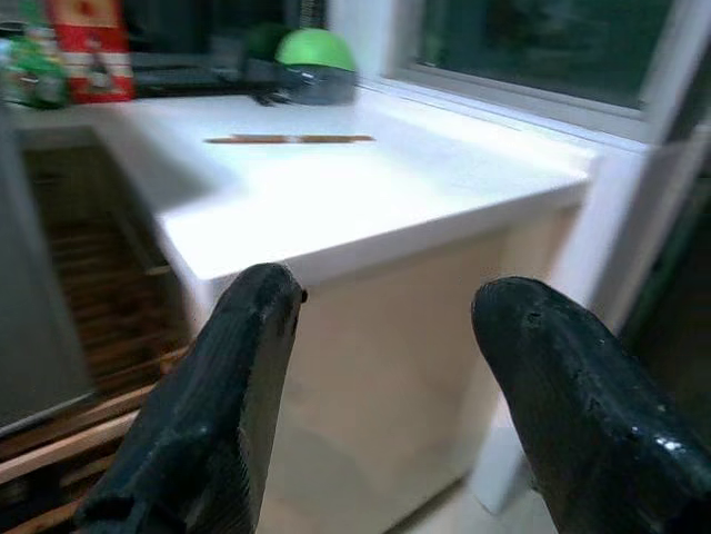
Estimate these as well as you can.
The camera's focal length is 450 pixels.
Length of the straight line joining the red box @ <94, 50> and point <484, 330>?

That's roughly 79.9 cm.

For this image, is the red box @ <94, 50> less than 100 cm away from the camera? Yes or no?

yes

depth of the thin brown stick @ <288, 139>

About 61.2 cm from the camera.

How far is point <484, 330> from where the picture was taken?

About 9.5 cm.

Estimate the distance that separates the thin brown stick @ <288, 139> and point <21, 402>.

About 41.4 cm.

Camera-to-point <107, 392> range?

Roughly 43.9 cm from the viewpoint.

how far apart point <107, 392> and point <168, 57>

Close to 68.7 cm.

